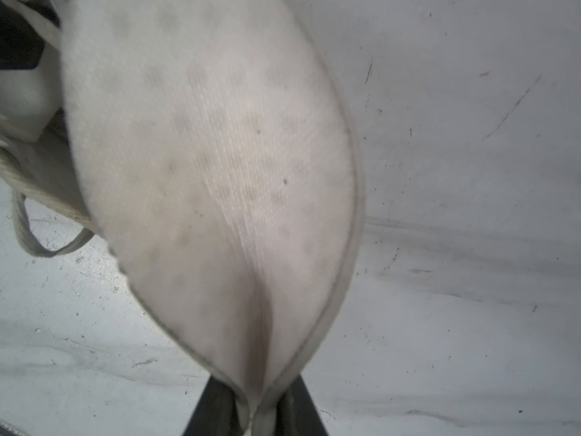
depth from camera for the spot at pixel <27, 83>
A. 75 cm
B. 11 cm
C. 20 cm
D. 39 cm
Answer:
B
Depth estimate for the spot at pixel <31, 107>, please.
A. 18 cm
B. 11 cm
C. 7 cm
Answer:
B
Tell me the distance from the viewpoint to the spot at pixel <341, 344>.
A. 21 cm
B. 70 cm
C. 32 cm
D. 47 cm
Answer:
A
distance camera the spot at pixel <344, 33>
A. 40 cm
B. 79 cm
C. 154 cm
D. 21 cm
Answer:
D
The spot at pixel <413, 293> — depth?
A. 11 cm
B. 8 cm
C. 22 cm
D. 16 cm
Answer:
C
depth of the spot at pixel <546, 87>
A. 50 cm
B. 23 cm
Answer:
B
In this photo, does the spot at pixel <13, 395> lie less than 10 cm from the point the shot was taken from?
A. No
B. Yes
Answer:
A
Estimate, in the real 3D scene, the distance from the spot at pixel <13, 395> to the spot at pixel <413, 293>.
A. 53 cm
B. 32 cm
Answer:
B
